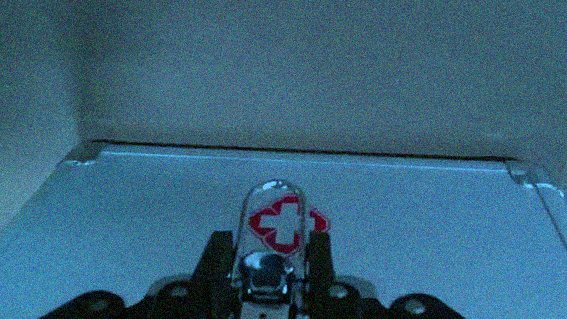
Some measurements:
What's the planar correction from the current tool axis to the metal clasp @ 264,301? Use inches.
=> left 0.1, down 0.3
